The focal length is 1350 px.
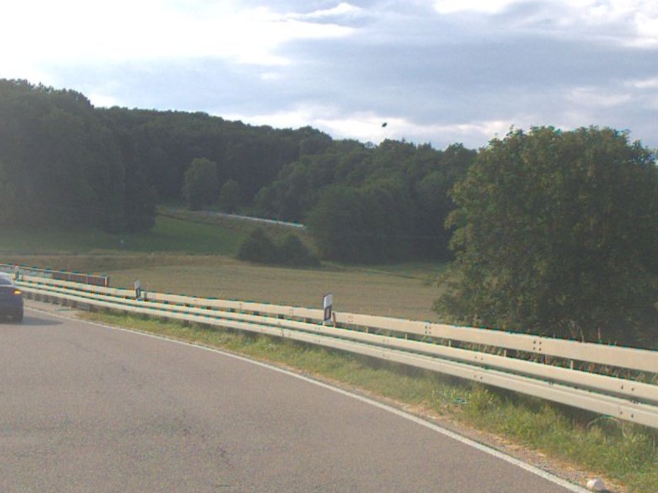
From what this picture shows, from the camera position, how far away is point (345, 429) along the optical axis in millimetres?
13607

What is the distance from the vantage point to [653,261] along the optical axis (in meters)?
53.9

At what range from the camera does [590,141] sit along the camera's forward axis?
179ft

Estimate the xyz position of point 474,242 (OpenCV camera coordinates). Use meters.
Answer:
(6.01, -0.13, 56.45)

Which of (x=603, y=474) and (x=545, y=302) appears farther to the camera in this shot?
(x=545, y=302)

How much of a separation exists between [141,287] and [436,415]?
2360cm

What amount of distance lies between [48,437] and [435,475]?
15.0 feet

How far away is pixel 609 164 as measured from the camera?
53.5 metres

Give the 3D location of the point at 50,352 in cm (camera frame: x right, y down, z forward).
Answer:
(-563, 204, 2704)

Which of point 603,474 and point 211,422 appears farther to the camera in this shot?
point 211,422

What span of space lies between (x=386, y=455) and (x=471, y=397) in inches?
143

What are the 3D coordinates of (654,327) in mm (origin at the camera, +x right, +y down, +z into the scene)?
(12768, 3030, 53965)

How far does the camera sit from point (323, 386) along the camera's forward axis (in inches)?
755

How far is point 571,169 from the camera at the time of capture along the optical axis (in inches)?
2104

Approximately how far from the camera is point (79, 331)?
116 ft

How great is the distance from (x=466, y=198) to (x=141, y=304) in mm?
22140

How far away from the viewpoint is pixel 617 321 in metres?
54.1

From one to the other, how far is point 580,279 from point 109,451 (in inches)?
1688

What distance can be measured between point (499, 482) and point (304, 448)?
2.55 meters

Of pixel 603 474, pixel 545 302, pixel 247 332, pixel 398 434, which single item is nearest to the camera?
pixel 603 474

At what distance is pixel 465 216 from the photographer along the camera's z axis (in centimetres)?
5599

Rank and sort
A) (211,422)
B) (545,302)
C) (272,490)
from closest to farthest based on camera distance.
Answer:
1. (272,490)
2. (211,422)
3. (545,302)

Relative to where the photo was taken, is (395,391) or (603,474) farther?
(395,391)
